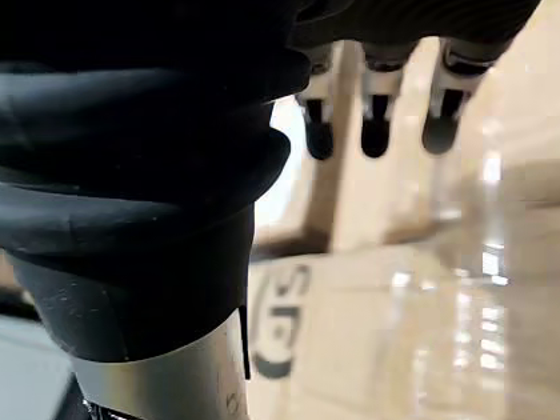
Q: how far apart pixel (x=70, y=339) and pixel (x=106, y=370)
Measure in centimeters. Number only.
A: 0.8
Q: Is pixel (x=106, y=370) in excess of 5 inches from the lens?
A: No
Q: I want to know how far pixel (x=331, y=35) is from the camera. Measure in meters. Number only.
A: 0.089
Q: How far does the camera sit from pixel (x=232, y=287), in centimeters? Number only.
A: 7.3
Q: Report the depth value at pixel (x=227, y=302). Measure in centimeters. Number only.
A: 7.3
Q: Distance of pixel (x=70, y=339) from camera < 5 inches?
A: Yes
